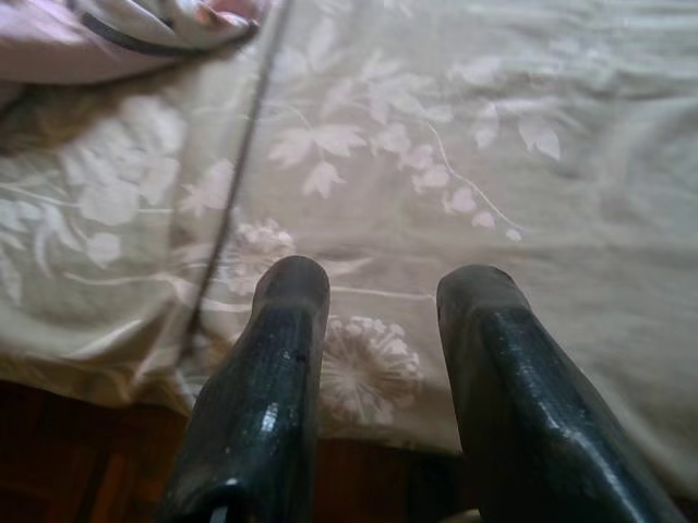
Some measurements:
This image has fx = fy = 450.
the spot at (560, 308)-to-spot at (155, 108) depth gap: 7.3 cm
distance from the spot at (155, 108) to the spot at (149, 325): 19.0 cm
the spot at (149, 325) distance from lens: 32.2 cm
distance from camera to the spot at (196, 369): 32.7 cm
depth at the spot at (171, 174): 35.8 cm
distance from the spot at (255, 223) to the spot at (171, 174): 8.5 cm
